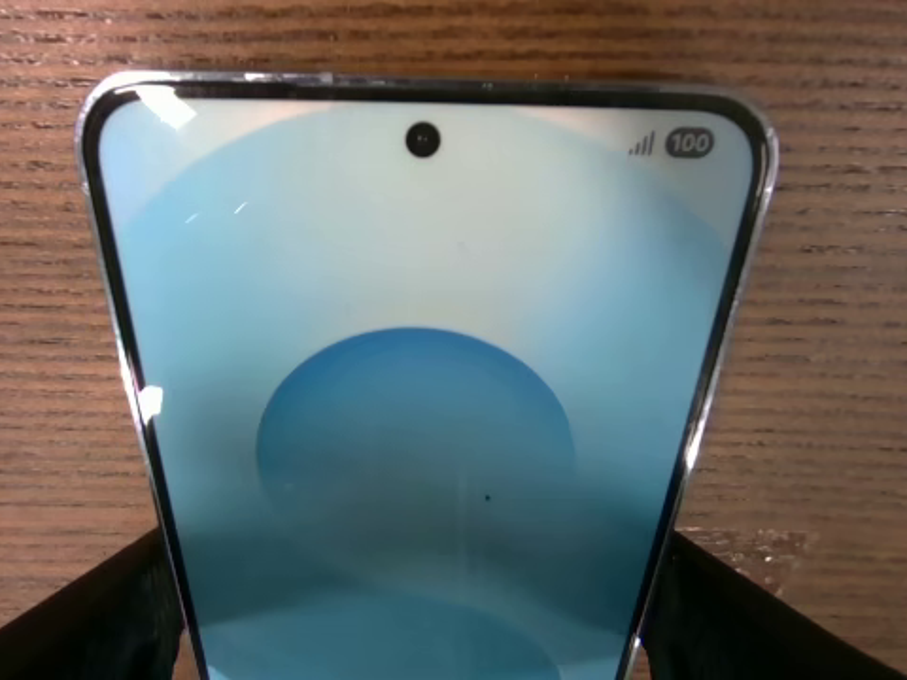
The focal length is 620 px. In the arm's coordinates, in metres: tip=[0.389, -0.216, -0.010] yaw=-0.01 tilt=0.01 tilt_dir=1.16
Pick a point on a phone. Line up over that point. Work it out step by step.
Phone: at (424, 261)
Going straight down, the gripper lands at: (412, 558)
Error right in the image ≈ 0.001 m
Error up in the image ≈ 0.052 m
Image right, in the arm's axes = (cos(yaw), sin(yaw)) = (cos(-0.01), sin(-0.01)) = (1.000, -0.010)
Image up, in the arm's axes = (-sin(yaw), cos(yaw)) = (0.010, 1.000)
Move = error right × image right + error up × image up = 0.001 × (1.000, -0.010) + 0.052 × (0.010, 1.000) = (0.002, 0.052) m
New position = tip + move = (0.389, -0.216) + (0.002, 0.052) = (0.391, -0.164) m
Distance to move = √(0.002² + 0.052²) = 0.052 m
Lined up before the move (within 0.02 m)? 0.052 ≥ 0.02, so no
